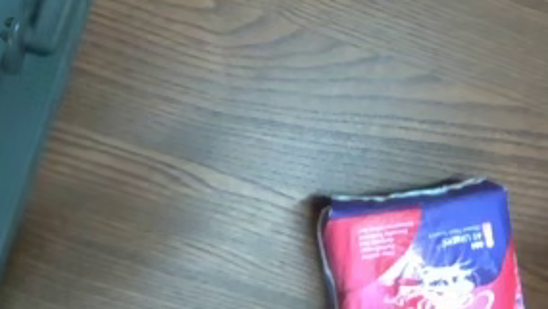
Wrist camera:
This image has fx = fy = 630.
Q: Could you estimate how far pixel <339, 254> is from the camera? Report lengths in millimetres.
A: 426mm
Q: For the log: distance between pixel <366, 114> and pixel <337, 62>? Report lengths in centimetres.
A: 4.6cm
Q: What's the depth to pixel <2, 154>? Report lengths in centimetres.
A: 18.1cm
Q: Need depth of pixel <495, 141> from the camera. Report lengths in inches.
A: 19.7in
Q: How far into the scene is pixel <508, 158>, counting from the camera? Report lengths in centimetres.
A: 50.3cm
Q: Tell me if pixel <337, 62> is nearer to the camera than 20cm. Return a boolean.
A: false
